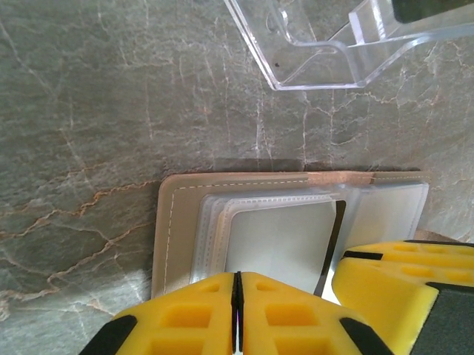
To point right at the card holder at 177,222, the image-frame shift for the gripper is up.
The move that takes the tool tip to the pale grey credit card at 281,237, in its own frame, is 0.02 meters right, 0.00 meters up and 0.02 meters forward.
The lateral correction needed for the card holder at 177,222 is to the left.
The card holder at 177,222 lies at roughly 0.09 meters from the camera.
